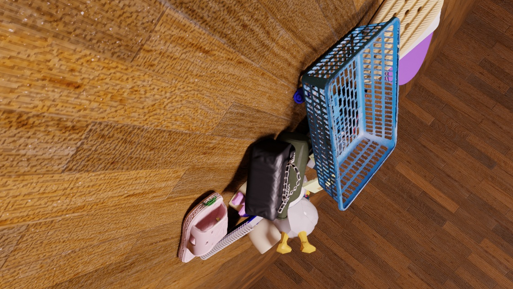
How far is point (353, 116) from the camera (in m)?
1.255
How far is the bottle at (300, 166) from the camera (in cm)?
98.0
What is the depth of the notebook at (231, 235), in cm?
107.2
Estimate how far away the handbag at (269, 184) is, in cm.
87.5
